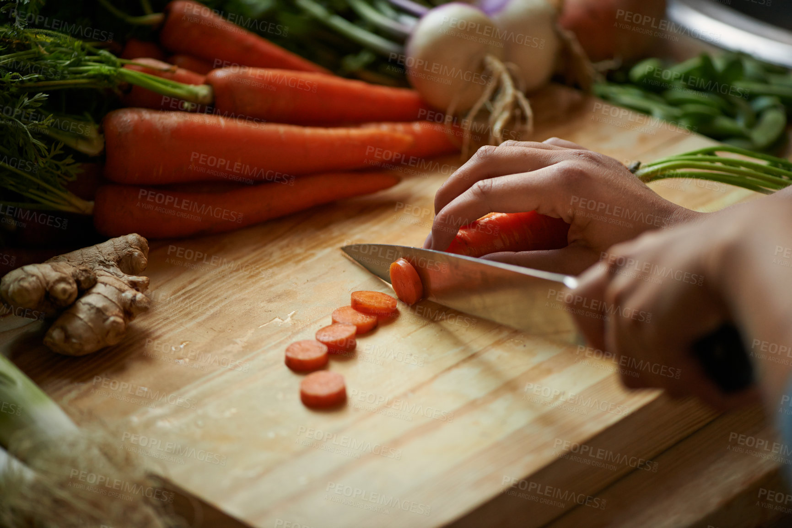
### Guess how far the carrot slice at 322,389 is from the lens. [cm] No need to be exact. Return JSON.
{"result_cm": 48}

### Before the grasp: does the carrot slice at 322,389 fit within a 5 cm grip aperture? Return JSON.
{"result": true}

